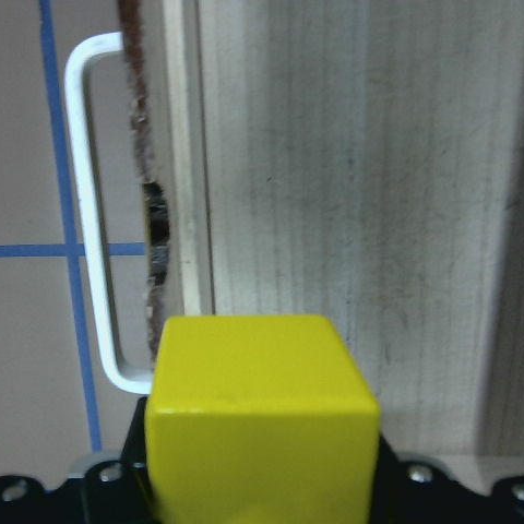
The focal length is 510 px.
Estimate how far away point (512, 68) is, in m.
0.235
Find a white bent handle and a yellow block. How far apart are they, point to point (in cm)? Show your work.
White bent handle: at (124, 379), depth ≈ 26.7 cm
Yellow block: at (263, 414), depth ≈ 10.8 cm
Gap across the image ≈ 6.2 cm
Depth gap = 26.7 - 10.8 = 15.9 cm
Total distance = √(gap across the image² + depth gap²) = √(6.2² + 15.9²) = 17.1 cm
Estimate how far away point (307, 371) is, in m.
0.120
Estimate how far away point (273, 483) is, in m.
0.112
